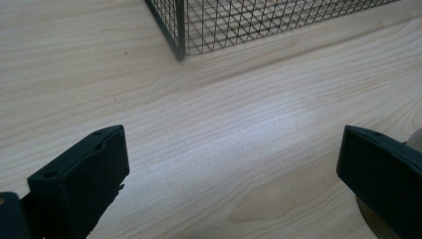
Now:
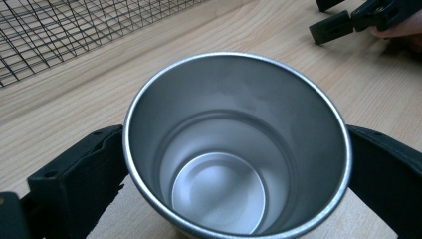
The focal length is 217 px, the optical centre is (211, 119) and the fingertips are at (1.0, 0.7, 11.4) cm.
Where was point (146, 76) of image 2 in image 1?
[319, 72]
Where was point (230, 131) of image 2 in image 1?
out of view
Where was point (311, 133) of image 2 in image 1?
out of view
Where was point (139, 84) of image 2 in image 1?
[314, 78]
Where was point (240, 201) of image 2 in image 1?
out of view
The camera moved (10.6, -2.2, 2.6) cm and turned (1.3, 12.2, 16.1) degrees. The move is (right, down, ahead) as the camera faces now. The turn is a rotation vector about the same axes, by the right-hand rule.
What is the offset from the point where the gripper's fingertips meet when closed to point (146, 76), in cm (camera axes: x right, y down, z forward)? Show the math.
Match in image 1: (319, 72)
Lens distortion: small
Corrected for the turn = (319, 72) rotated by (-1.3, -12.2, -16.1) degrees = (251, 60)
Shift in x = 251 - 146 = 105 px
Pixels from centre = 251 - 211 = 40 px
Depth = (focal length * move right - pixels from centre * move ahead) / shift = (217 * 10.6 - 40 * 2.6) / 105 = (2300.2 - 104) / 105 = 2196.2 / 105 = 20.9 cm
Right of the camera = (x - centre x) * depth / focal length = (146 - 211) * 20.9 / 217 = -6.3 cm
Down from the camera = (y - centre y) * depth / focal length = (76 - 119) * 20.9 / 217 = -4.1 cm
Offset = (right, down, depth) - fingertips = (-6.3, -4.1, 20.9) - (1.0, 0.7, 11.4) = (-7.3, -4.8, 9.5) cm
Between the fingers? no
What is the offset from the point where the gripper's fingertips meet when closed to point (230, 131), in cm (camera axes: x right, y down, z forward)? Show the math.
Match in image 1: out of view, so can't triangulate
Depth by eye: about 13.0 cm
Right of the camera = (x - centre x) * depth / focal length = (230 - 211) * 13.0 / 217 = 1.1 cm
Down from the camera = (y - centre y) * depth / focal length = (131 - 119) * 13.0 / 217 = 0.7 cm
Offset = (right, down, depth) - fingertips = (1.1, 0.7, 13.0) - (1.0, 0.7, 11.4) = (0.1, 0.0, 1.6) cm
Between the fingers? no
